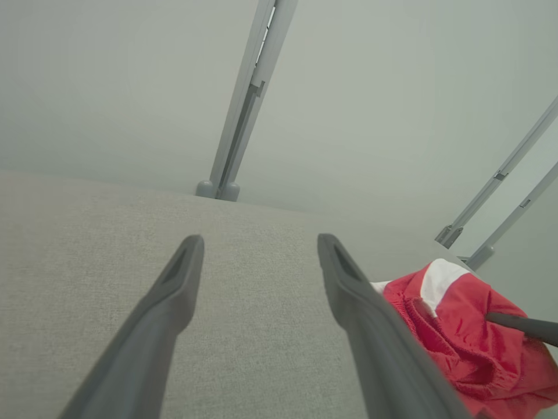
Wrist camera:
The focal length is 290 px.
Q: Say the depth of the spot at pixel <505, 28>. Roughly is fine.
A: That's 73 centimetres.
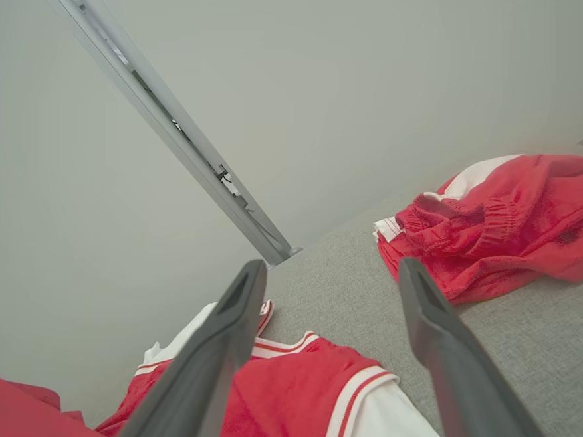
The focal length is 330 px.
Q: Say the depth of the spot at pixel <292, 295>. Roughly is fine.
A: That's 37 centimetres.
